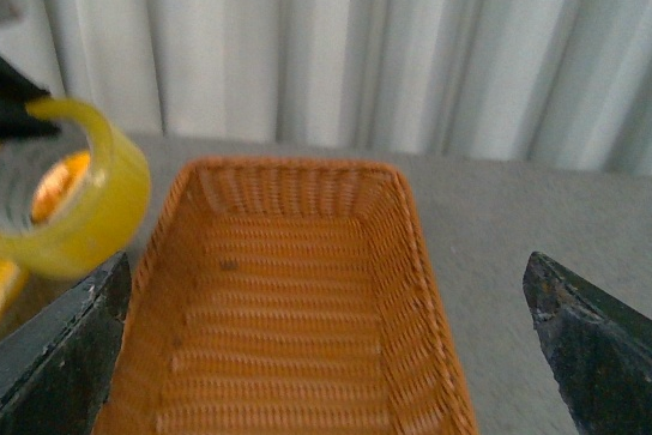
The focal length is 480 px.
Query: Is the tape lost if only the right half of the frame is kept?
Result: yes
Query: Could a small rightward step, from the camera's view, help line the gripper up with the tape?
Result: no
